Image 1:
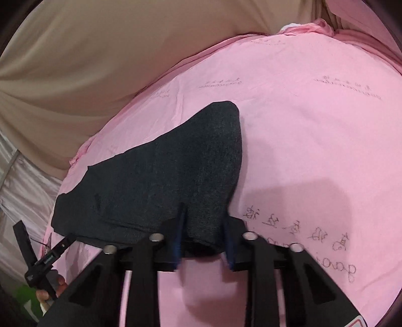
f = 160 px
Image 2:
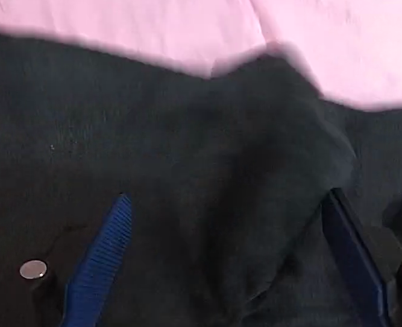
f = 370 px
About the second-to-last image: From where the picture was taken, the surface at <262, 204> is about 10.3 cm away.
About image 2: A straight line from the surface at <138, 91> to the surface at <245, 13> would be 14.2 cm long.
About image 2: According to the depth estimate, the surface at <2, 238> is 16.2 cm from the camera.
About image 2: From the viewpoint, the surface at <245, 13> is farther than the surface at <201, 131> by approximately 8.8 cm.
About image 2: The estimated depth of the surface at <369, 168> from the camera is 23.3 cm.
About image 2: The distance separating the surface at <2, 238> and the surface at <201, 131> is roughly 12.9 cm.
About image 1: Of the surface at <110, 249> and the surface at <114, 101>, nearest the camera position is the surface at <110, 249>.
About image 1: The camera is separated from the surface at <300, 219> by 8.2 cm.
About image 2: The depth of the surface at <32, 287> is 7.1 cm.
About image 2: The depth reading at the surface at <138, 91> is 23.0 cm.
